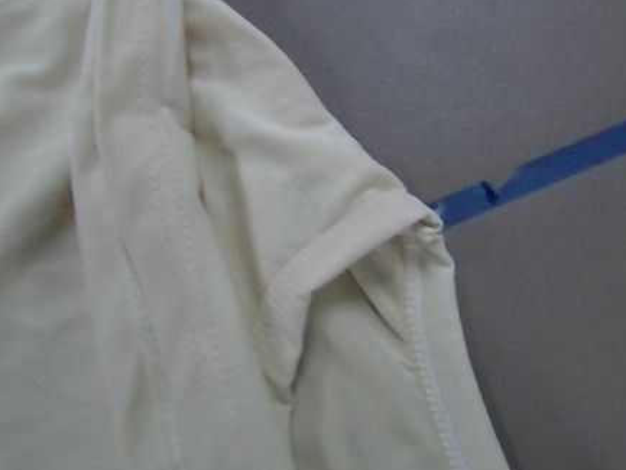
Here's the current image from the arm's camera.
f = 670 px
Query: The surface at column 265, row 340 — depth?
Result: It's roughly 20.3 cm from the lens.
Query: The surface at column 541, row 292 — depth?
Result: It's roughly 20.6 cm from the lens.
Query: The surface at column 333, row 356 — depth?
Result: It's roughly 20.8 cm from the lens.
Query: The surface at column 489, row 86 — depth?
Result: It's roughly 22.6 cm from the lens.
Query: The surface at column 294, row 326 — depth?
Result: It's roughly 20.1 cm from the lens.
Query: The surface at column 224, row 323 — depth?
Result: It's roughly 20.6 cm from the lens.
